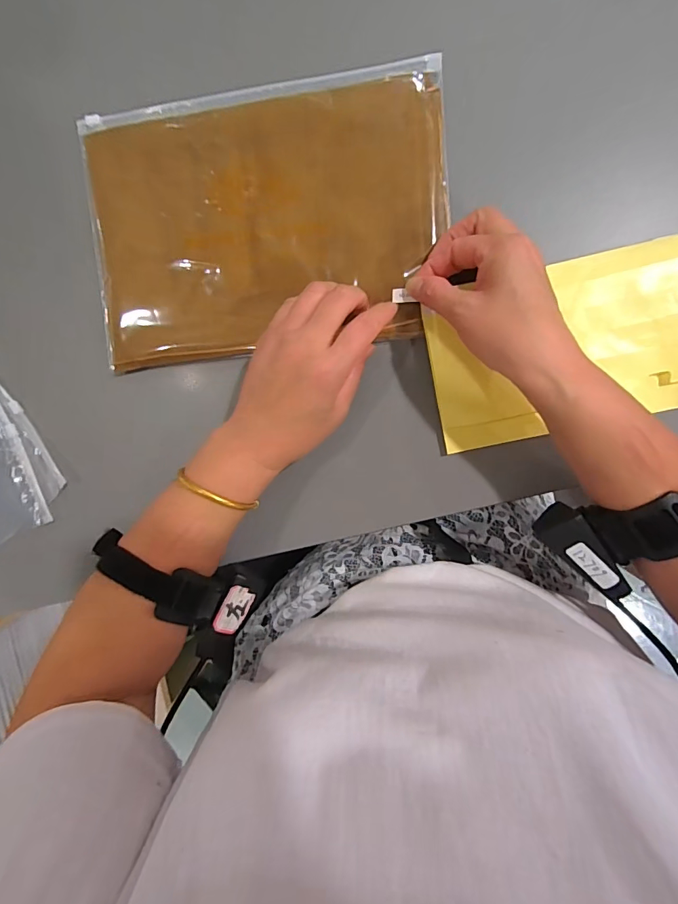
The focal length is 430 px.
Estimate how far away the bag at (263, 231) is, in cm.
34.3
